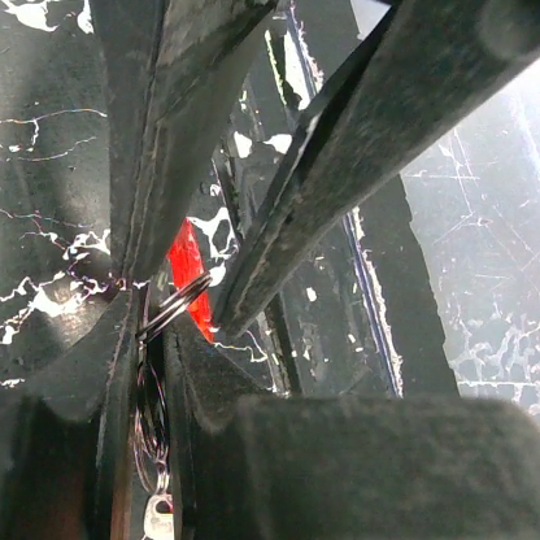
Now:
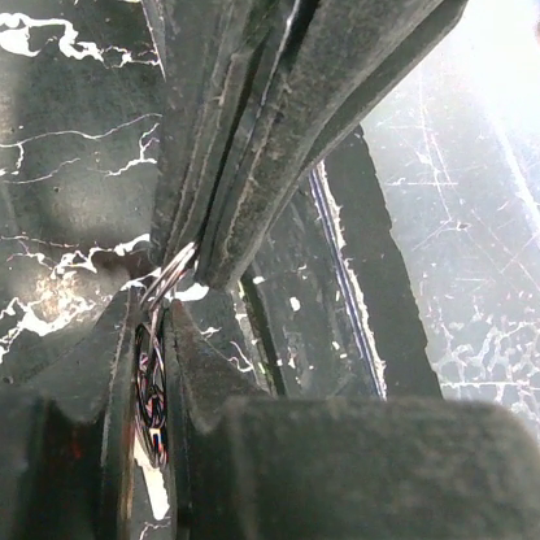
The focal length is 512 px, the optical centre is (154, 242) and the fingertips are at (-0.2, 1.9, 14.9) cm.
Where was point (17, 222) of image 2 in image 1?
[30, 200]
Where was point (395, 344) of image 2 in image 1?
[412, 339]
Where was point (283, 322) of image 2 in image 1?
[299, 313]
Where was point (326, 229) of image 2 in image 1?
[345, 219]
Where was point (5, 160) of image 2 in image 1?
[20, 136]
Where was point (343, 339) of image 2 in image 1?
[359, 332]
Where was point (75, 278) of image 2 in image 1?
[88, 259]
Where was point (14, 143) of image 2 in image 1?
[30, 119]
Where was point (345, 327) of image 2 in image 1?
[362, 320]
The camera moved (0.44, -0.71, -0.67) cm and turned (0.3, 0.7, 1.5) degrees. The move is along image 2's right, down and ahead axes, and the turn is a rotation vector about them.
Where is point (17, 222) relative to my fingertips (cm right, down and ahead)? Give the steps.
Match in image 1: (30, 200)
Lens distortion: small
Corrected for the turn = (30, 200) rotated by (-0.3, -0.7, -1.5) degrees = (22, 206)
Disparity in y = 206 - 222 = -16 px
Pixels from centre = 206 - 242 = -36 px
Depth = (focal length · move down - pixels from centre · move ahead) / disparity = (512 · (-0.71) - (-36) · (-0.67)) / (-16) = (-363.52 - 24.12) / (-16) = -387.64 / (-16) = 24.2 cm
Right of the camera = (x - centre x) · depth / focal length = (17 - 154) · 24.2 / 512 = -6.5 cm
Down from the camera = (y - centre y) · depth / focal length = (222 - 242) · 24.2 / 512 = -0.9 cm
Offset = (right, down, depth) - fingertips = (-6.5, -0.9, 24.2) - (-0.2, 1.9, 14.9) = (-6.3, -2.8, 9.3) cm
Between the fingers? no
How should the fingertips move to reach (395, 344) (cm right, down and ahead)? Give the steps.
Match in image 1: (412, 339)
Lens distortion: small
Corrected for the turn = (412, 339) rotated by (-0.3, -0.7, -1.5) degrees = (407, 335)
Disparity in x = 407 - 395 = 12 px
Pixels from centre = 407 - 154 = 253 px
Depth = (focal length · move right - pixels from centre · move ahead) / disparity = (512 · 0.44 - 253 · (-0.67)) / 12 = (225.28 - (-169.51)) / 12 = 394.79 / 12 = 32.9 cm
Right of the camera ≈ 15.7 cm
Down from the camera ≈ 6.6 cm
Offset = (right, down, depth) - fingertips = (15.7, 6.6, 32.9) - (-0.2, 1.9, 14.9) = (15.9, 4.7, 18.0) cm
Between the fingers? no
